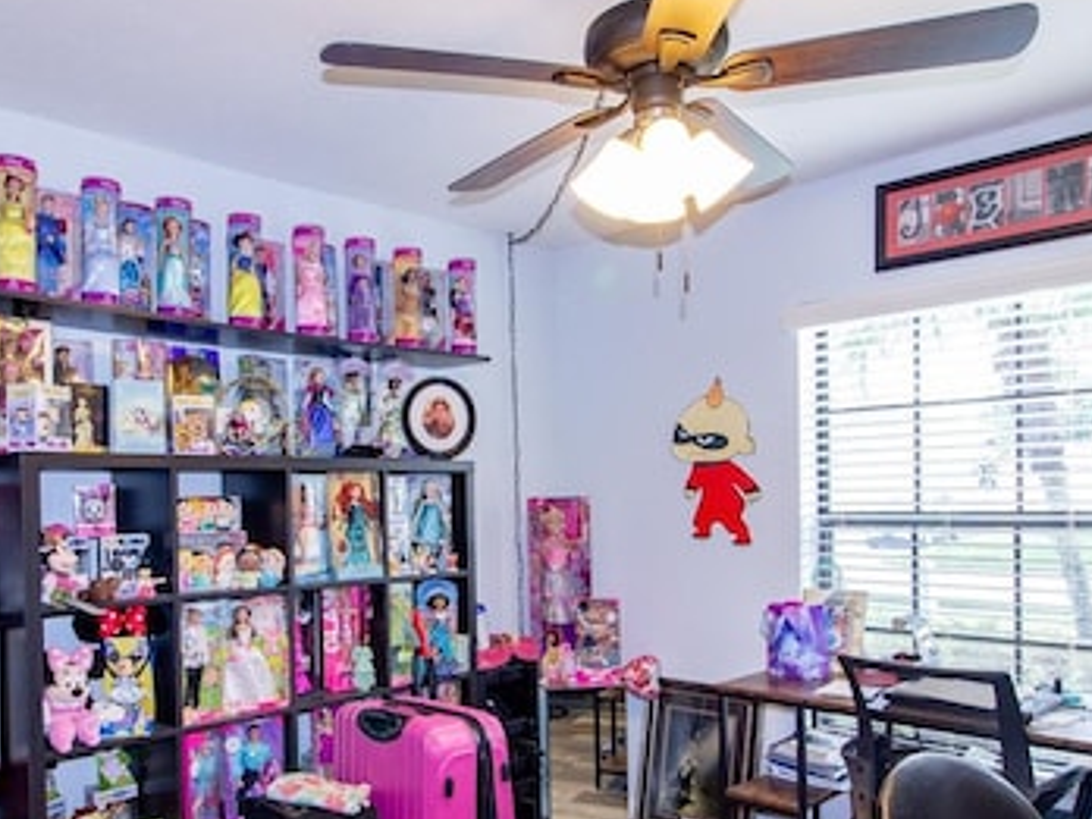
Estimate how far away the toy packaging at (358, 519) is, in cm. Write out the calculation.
Edges: (351, 472), (357, 578)
Physical size ≈ 35.9 cm
Apparent size = √((357 − 351)² + (578 − 472)²) = 106 px
Focal length ≈ 930 px
Distance = focal length × physical size ÷ apparent size = 930 × 35.9 ÷ 106 = 315.0 cm
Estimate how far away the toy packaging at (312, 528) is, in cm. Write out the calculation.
Edges: (309, 474), (310, 581)
Physical size ≈ 34.6 cm
Apparent size = √((310 − 309)² + (581 − 474)²) = 107 px
Distance = focal length × physical size ÷ apparent size = 930 × 34.6 ÷ 107 = 300.7 cm
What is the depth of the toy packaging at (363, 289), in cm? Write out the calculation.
Edges: (362, 236), (364, 343)
Physical size ≈ 37.5 cm
Apparent size = √((364 − 362)² + (343 − 236)²) = 107 px
Distance = focal length × physical size ÷ apparent size = 930 × 37.5 ÷ 107 = 325.9 cm
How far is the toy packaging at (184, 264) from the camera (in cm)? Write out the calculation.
Edges: (181, 198), (181, 317)
Physical size ≈ 35.5 cm
Apparent size = 317 − 198 = 119 px
Distance = focal length × physical size ÷ apparent size = 930 × 35.5 ÷ 119 = 277.4 cm
